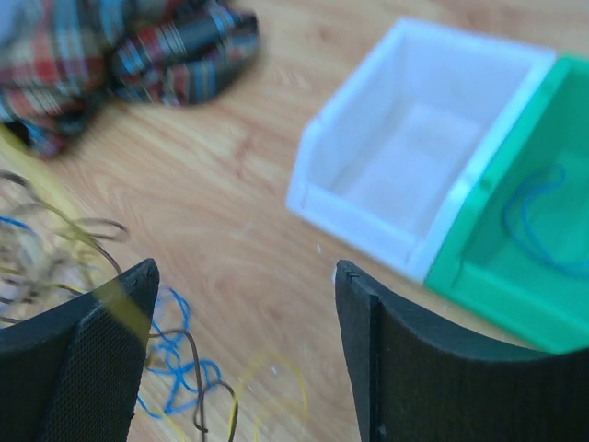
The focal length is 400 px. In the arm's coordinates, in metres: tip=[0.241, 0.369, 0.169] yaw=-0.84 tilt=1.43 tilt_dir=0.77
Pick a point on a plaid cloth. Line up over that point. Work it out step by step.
Plaid cloth: pixel (148, 51)
Going straight down, the gripper lands at: (309, 364)
Offset right in the picture ≈ -0.153 m
Offset up in the picture ≈ 0.329 m
Picture right, in the arm's axes = (cos(yaw), sin(yaw)) = (cos(-0.84), sin(-0.84)) = (0.667, -0.745)
Picture up, in the arm's axes = (-sin(yaw), cos(yaw)) = (0.745, 0.667)
Move = offset right × picture right + offset up × picture up = -0.153 × (0.667, -0.745) + 0.329 × (0.745, 0.667) = (0.143, 0.333) m
Goal = tip + move = (0.241, 0.369) + (0.143, 0.333) = (0.384, 0.702) m
Length of the move = √(0.143² + 0.333²) = 0.362 m
Lined up before moving (within 0.02 m)? 0.362 ≥ 0.02, so no
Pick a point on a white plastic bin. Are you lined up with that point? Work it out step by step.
White plastic bin: pixel (403, 137)
Going straight down, the gripper lands at: (309, 364)
Offset right in the picture ≈ 0.099 m
Offset up in the picture ≈ 0.194 m
Picture right, in the arm's axes = (cos(yaw), sin(yaw)) = (cos(-0.84), sin(-0.84)) = (0.667, -0.745)
Picture up, in the arm's axes = (-sin(yaw), cos(yaw)) = (0.745, 0.667)
Move = offset right × picture right + offset up × picture up = 0.099 × (0.667, -0.745) + 0.194 × (0.745, 0.667) = (0.211, 0.056) m
Goal = tip + move = (0.241, 0.369) + (0.211, 0.056) = (0.452, 0.425) m
Length of the move = √(0.211² + 0.056²) = 0.218 m
Lined up (within 0.02 m)? 0.218 ≥ 0.02, so no
